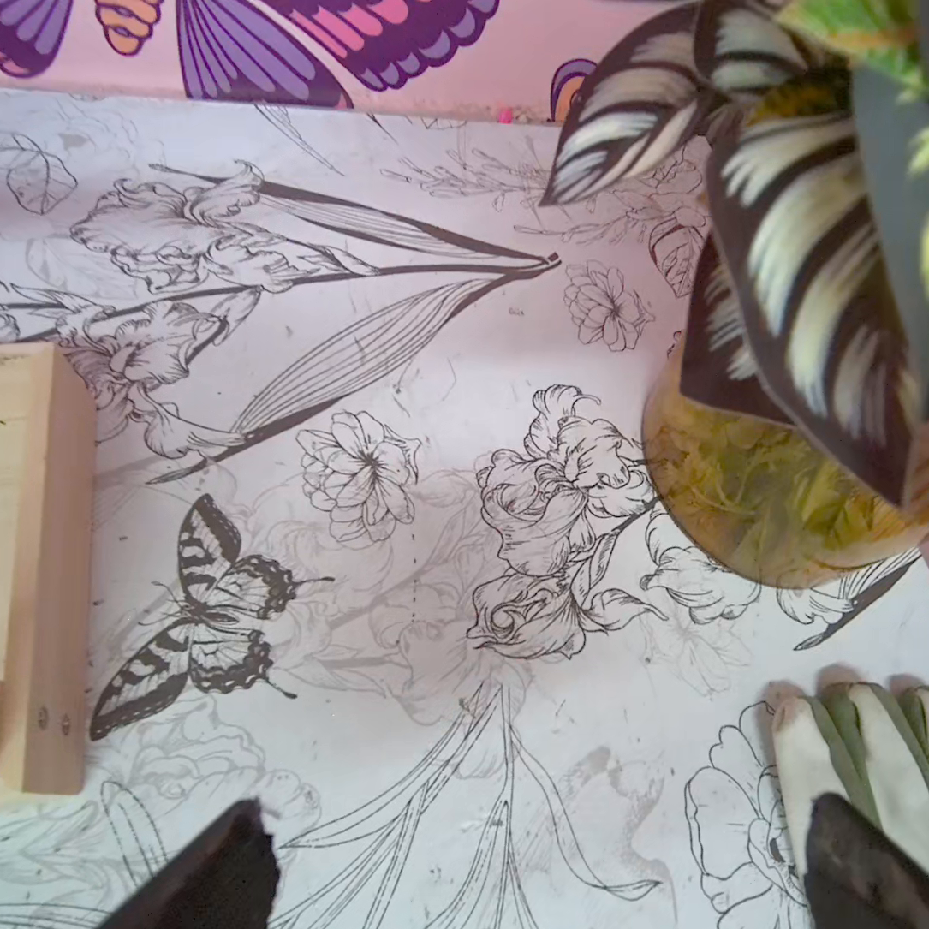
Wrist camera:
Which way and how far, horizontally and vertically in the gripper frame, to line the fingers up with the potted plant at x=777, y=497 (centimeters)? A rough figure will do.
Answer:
Right by 11 centimeters, then down by 3 centimeters.
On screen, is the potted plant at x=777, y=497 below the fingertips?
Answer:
No.
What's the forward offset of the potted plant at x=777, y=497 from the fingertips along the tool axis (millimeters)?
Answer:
175 millimeters.
